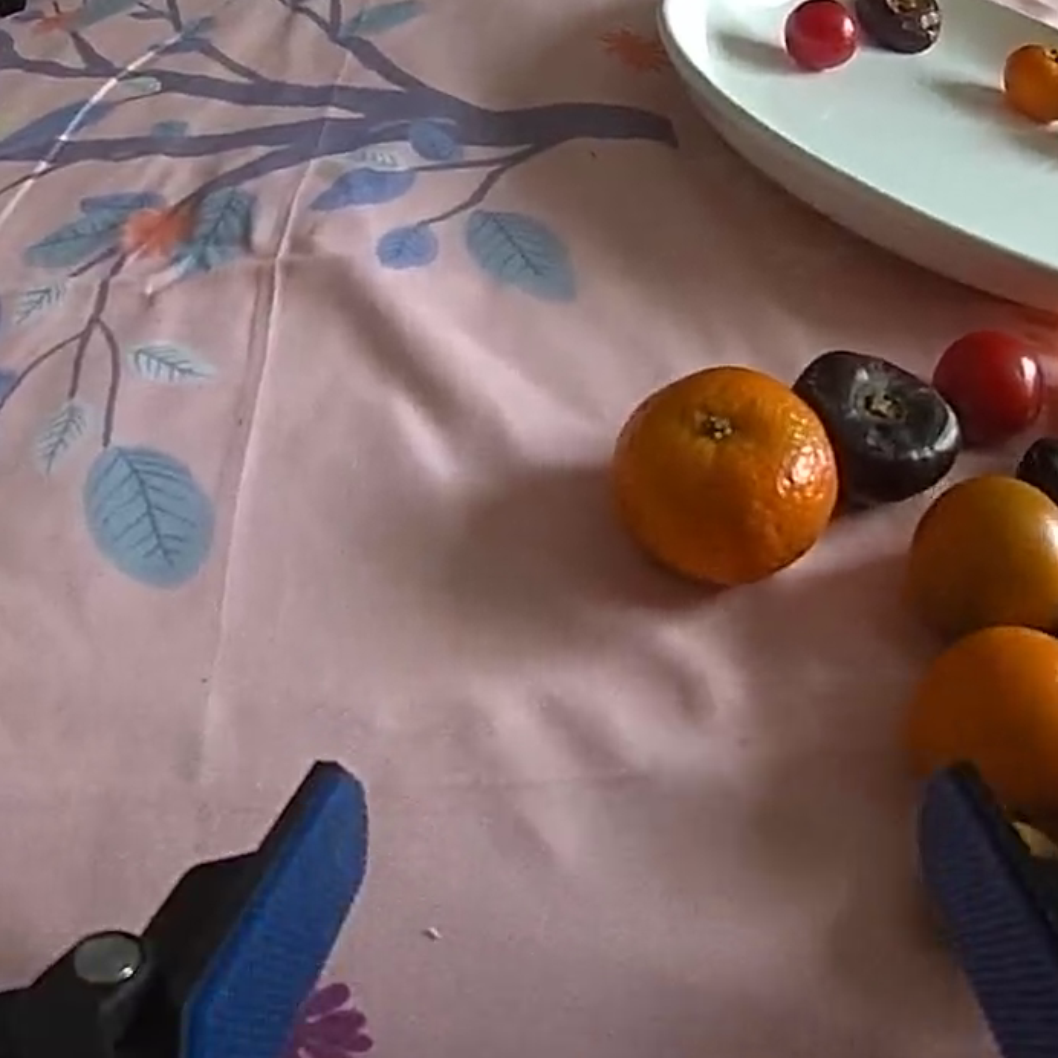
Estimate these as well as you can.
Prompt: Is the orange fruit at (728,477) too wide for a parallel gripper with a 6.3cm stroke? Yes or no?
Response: No

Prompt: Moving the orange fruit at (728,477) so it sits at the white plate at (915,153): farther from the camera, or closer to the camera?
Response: farther

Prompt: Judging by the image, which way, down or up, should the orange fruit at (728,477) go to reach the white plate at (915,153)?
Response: up

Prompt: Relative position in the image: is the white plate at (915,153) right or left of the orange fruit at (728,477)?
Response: right

